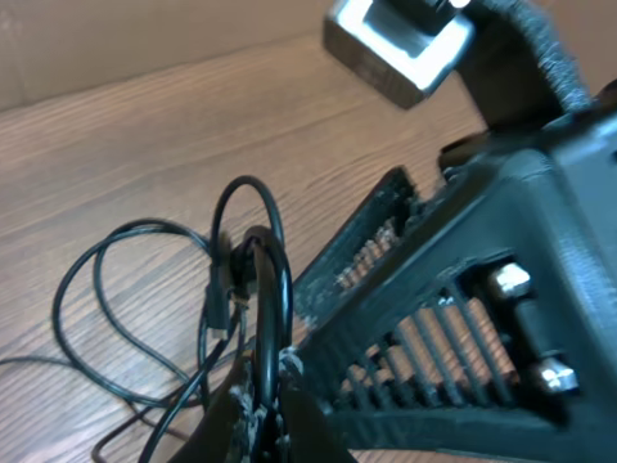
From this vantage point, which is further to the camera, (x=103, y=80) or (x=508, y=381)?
(x=103, y=80)

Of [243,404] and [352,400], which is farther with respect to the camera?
[352,400]

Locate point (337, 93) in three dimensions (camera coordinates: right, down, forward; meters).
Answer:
(0.047, -0.230, 0.702)

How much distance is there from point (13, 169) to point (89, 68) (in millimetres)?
161

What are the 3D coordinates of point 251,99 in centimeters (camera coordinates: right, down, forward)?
(-8.8, -20.0, 62.9)

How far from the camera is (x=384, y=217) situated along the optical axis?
0.186 metres

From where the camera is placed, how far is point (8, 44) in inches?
16.71

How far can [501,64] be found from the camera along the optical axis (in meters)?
0.122

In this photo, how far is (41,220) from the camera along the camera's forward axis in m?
0.440

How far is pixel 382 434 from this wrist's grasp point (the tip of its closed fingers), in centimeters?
3.0

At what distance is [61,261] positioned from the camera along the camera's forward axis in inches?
16.86

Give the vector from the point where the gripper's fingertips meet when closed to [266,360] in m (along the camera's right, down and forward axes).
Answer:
(0.001, -0.008, -0.011)

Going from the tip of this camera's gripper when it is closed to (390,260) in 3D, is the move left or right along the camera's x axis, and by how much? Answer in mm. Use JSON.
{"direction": "right", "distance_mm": 27}

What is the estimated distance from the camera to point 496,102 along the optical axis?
13.0 centimetres

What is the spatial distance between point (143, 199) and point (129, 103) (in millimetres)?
154

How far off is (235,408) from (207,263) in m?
0.432

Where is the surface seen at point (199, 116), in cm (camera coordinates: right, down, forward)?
(-15.5, -16.3, 58.1)

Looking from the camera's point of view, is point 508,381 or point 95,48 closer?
point 508,381

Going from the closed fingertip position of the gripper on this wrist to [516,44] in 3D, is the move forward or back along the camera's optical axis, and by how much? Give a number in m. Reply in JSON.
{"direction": "forward", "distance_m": 0.020}

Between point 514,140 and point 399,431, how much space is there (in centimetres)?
7.1

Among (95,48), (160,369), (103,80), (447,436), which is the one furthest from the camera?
(103,80)

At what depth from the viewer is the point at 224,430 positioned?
0.199 feet

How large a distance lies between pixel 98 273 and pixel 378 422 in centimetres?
41.6

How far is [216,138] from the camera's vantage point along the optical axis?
1.881 feet

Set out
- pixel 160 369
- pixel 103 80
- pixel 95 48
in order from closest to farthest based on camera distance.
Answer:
pixel 160 369 → pixel 95 48 → pixel 103 80

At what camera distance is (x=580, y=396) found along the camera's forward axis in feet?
0.284

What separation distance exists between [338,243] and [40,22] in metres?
0.453
